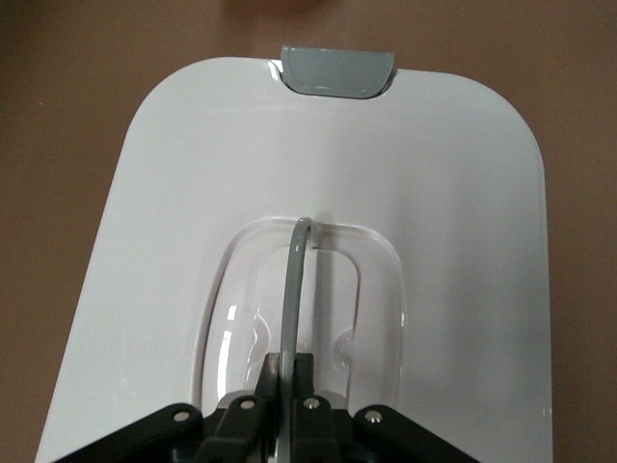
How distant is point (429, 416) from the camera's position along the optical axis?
168 mm

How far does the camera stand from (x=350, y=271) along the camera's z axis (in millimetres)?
192

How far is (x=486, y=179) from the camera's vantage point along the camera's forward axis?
198 mm

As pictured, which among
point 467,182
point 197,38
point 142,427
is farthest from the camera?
point 197,38

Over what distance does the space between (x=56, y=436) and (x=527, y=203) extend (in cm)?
25.3

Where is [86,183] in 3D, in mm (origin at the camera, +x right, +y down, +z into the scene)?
(-237, -55, 390)

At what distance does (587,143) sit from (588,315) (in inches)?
6.69

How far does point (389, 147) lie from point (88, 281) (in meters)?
0.177

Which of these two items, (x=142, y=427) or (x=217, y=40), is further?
(x=217, y=40)

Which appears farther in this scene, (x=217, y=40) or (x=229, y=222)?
(x=217, y=40)

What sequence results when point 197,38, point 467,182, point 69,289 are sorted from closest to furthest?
1. point 467,182
2. point 69,289
3. point 197,38

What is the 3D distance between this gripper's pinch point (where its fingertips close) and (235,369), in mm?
33

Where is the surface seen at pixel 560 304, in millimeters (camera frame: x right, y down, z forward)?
(223, 61, 331)

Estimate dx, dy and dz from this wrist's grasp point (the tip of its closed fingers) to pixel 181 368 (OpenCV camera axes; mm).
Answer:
(-53, 3, 18)

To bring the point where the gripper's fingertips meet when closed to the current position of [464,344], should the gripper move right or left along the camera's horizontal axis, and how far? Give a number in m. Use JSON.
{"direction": "right", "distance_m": 0.083}

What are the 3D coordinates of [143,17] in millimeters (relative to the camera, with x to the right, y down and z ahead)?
(-200, -259, 441)

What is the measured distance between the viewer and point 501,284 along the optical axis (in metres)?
0.184

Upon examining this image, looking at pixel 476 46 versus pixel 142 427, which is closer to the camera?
pixel 142 427

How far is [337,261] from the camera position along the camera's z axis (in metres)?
0.193

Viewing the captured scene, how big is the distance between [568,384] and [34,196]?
54.3 cm

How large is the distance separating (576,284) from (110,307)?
0.375m

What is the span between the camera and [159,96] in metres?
0.225

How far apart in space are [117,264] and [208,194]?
61 millimetres

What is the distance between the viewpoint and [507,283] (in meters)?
0.184

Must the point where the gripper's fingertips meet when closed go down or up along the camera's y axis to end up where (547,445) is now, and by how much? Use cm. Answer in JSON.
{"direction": "down", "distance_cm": 3.1}

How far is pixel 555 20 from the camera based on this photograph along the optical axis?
405 mm

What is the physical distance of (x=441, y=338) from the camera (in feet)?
0.587
